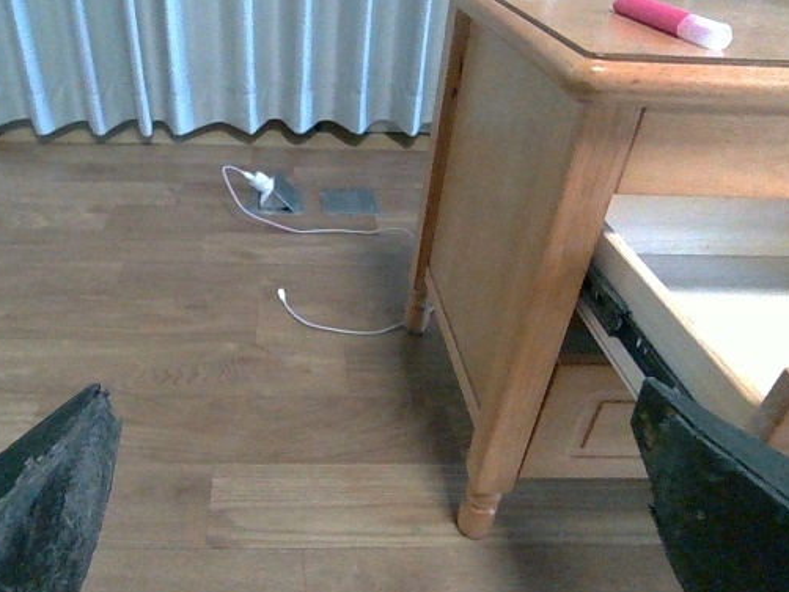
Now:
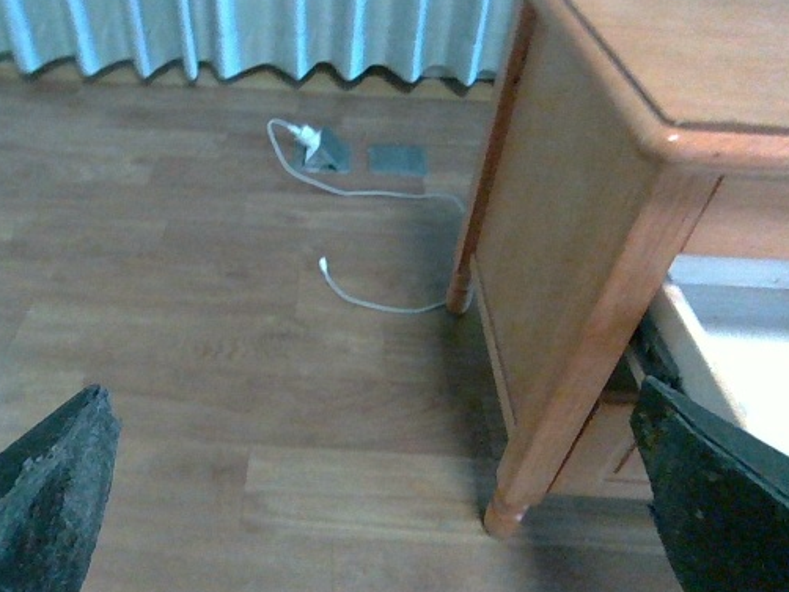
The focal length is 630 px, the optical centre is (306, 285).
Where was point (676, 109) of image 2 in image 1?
[596, 47]
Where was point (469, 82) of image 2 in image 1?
[412, 133]
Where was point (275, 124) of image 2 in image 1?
[229, 169]
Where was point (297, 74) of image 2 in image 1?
[249, 130]
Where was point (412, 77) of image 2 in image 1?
[359, 129]
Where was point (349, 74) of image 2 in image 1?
[299, 129]
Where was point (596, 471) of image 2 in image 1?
[563, 447]
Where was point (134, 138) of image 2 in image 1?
[89, 189]
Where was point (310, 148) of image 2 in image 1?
[264, 192]
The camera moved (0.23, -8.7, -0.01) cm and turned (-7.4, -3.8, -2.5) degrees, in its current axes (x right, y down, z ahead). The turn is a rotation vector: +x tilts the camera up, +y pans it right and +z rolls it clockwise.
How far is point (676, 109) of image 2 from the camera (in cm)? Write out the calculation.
Match in image 1: (596, 47)
Lens distortion: small
Corrected for the turn = (596, 47) rotated by (7.4, 3.8, 2.5) degrees = (681, -47)
Parallax in y = -47 − 109 = -156 px
Pixels from centre = -47 − 285 = -332 px
Depth = (focal length × move down − pixels from centre × move ahead) ÷ parallax = (630 × (-8.7) − (-332) × (-0.01)) ÷ (-156) = (-5481 − 3.32) ÷ (-156) = -5484.32 ÷ (-156) = 35.2 cm
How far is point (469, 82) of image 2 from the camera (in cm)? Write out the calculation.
Match in image 1: (412, 133)
Lens distortion: small
Corrected for the turn = (412, 133) rotated by (7.4, 3.8, 2.5) degrees = (470, 47)
Parallax in y = 47 − 82 = -35 px
Pixels from centre = 47 − 285 = -238 px
Depth = (focal length × move down − pixels from centre × move ahead) ÷ parallax = (630 × (-8.7) − (-238) × (-0.01)) ÷ (-35) = (-5481 − 2.38) ÷ (-35) = -5483.38 ÷ (-35) = 156.7 cm
